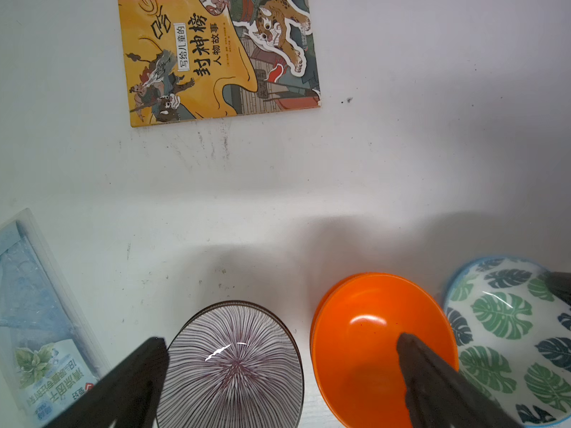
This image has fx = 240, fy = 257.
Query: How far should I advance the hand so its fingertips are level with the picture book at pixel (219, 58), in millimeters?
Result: Roughly 279 millimeters ahead of the tips.
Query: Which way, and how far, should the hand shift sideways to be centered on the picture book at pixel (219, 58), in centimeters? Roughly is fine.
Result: Maybe 8 centimeters to the left.
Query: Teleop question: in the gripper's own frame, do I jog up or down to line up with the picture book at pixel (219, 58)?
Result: It's up in the gripper's frame.
